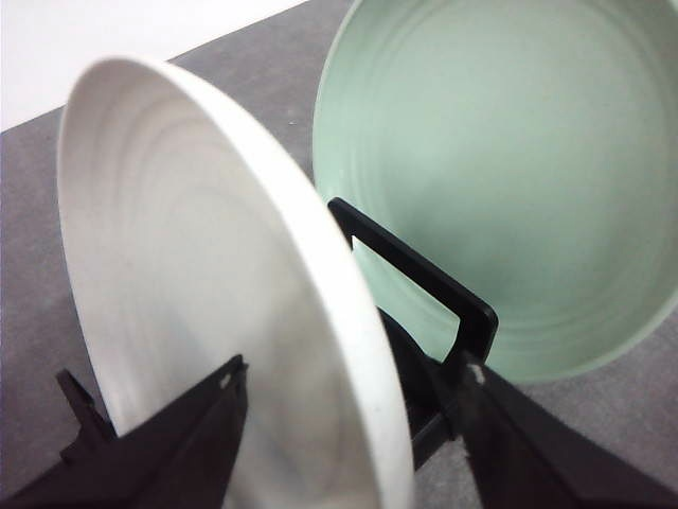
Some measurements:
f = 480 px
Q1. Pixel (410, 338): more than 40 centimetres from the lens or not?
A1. no

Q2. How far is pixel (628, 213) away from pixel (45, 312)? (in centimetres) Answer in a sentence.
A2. It comes to 33.7 centimetres.

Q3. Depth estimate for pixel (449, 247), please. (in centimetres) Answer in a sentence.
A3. Pixel (449, 247) sits about 26.8 centimetres away.

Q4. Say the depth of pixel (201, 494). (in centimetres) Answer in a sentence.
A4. Its depth is about 9.5 centimetres.

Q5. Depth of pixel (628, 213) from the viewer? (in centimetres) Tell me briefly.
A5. Depth: 19.4 centimetres.

